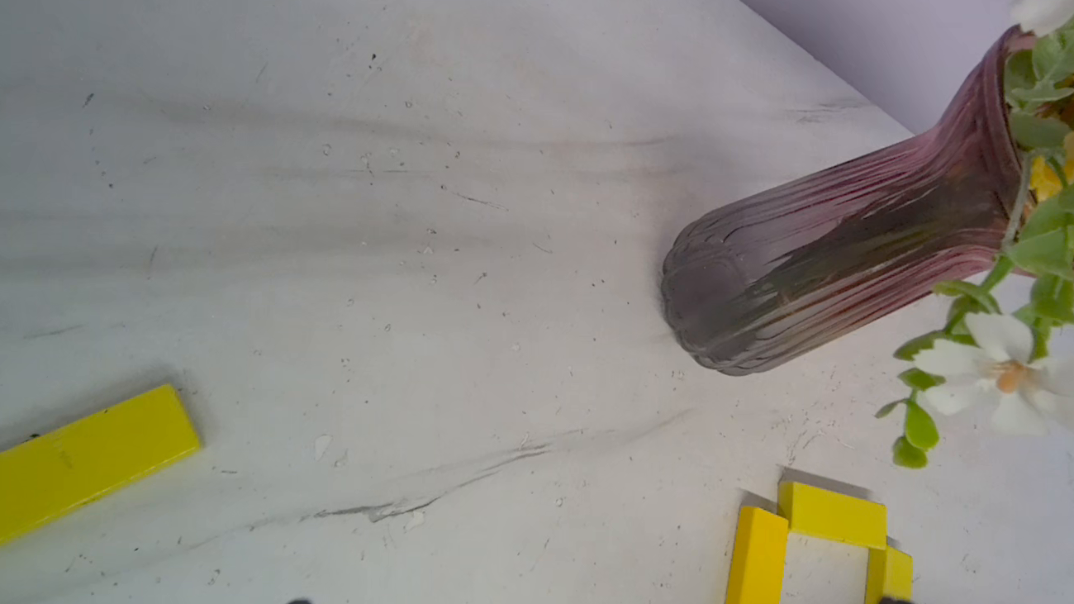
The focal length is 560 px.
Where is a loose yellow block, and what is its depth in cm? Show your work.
Pixel: (30, 484)
Endpoints: (18, 445), (51, 522)
Apparent span = sqrt((51 - 18)**2 + (522 - 445)**2) = 84 px
Physical span ~ 3.1 cm
Distance = focal length * physical span / apparent span = 560 * 3.1 / 84 = 20.7 cm
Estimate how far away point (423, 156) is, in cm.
32.3
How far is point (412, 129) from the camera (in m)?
0.32
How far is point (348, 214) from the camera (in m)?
0.30
